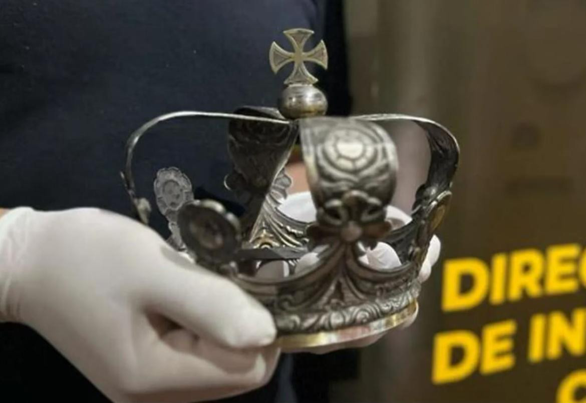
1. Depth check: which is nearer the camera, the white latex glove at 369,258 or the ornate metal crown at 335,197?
the ornate metal crown
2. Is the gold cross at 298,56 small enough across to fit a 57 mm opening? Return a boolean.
true
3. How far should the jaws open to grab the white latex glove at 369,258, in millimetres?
97 mm
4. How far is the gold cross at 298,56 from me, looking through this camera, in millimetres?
695 mm
